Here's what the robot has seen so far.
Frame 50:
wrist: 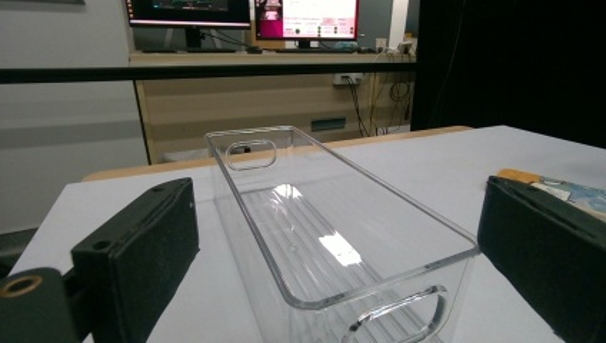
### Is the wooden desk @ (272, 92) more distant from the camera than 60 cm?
yes

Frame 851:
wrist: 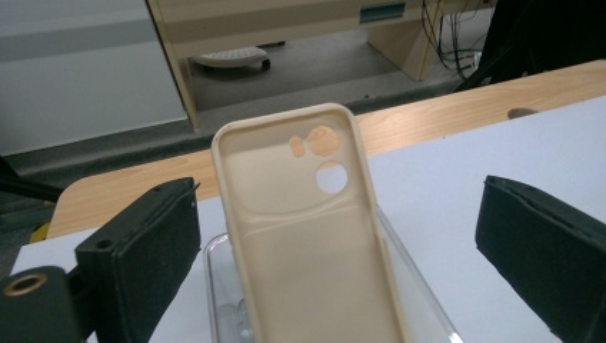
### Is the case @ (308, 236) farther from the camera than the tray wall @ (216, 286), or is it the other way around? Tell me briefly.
That's the tray wall.

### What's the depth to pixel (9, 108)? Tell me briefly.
About 110.0 cm.

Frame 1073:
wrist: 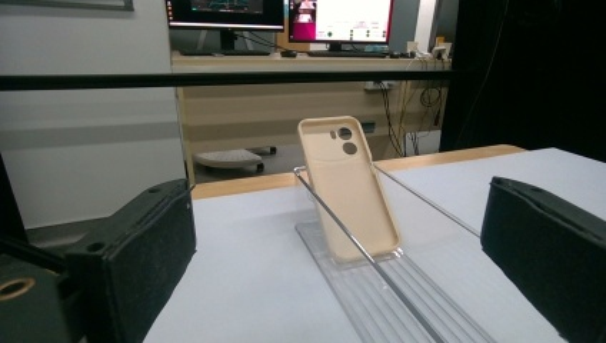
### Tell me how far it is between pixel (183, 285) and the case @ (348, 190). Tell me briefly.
Looks like 19.1 cm.

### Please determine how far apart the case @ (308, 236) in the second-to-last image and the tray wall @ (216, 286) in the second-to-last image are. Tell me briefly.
Best guess: 8.6 cm.

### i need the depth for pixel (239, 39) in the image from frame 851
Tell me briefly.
That's 123.3 cm.

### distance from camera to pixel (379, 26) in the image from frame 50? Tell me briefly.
It's about 460.0 cm away.

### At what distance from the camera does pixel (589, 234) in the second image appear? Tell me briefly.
Estimated at 6.2 cm.

